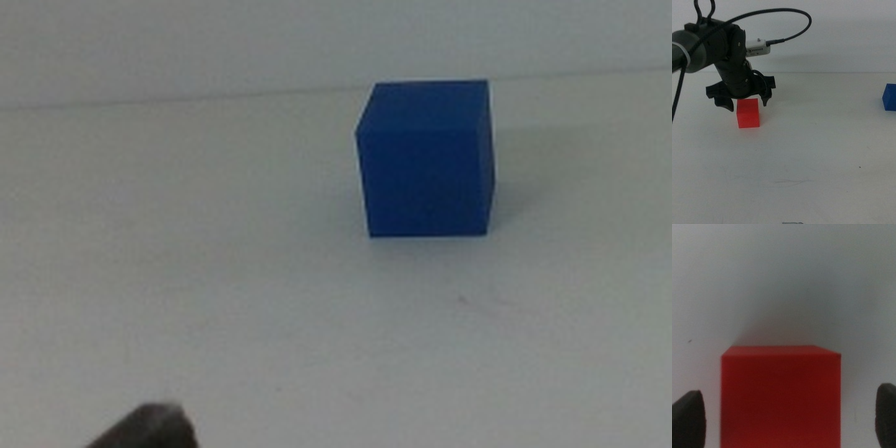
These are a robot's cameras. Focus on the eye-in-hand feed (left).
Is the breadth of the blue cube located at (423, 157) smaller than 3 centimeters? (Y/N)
N
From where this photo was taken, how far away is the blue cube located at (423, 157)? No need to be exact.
0.47 meters.
